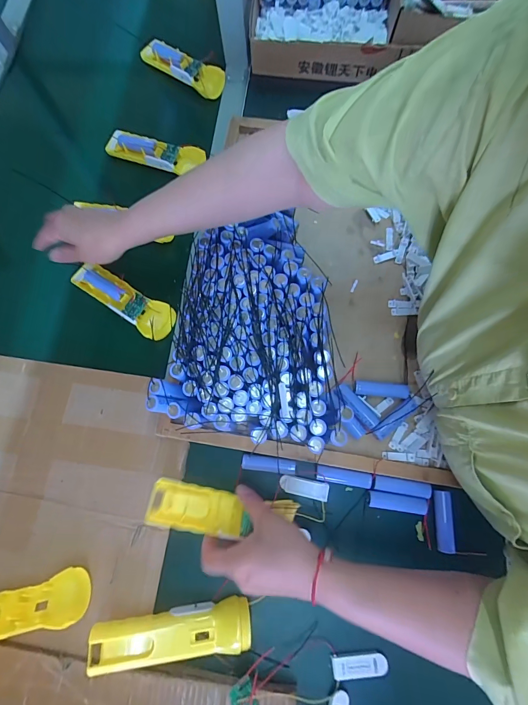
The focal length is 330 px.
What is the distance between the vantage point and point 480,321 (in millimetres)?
272

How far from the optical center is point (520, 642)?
0.776 ft

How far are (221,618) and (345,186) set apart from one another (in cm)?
45.2

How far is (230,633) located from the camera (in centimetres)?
35.4

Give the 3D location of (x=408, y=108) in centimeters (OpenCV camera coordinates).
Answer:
(9.6, -16.2, 22.1)

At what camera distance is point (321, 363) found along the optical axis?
0.376 m

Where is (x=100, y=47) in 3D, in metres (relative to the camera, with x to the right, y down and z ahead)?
(-0.291, -0.540, 0.587)

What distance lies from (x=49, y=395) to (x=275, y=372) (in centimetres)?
30.2

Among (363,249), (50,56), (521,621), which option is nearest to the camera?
(521,621)

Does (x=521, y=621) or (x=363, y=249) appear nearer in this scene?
(x=521, y=621)

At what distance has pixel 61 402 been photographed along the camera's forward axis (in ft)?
1.415

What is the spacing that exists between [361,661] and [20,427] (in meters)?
0.482

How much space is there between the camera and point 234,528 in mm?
353

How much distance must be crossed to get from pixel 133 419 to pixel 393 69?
1.398 ft

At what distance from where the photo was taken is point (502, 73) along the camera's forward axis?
18.2 cm

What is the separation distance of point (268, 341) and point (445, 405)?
0.195m

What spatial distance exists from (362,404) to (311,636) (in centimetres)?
26.7

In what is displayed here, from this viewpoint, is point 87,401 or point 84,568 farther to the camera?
point 87,401

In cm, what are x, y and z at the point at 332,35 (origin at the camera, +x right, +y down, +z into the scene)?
(10.3, -47.6, 49.8)

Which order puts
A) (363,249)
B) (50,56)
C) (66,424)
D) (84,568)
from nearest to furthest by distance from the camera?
(84,568), (66,424), (363,249), (50,56)

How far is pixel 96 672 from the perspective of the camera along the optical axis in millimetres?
325

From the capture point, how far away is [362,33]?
0.509 metres

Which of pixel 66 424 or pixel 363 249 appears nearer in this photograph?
pixel 66 424
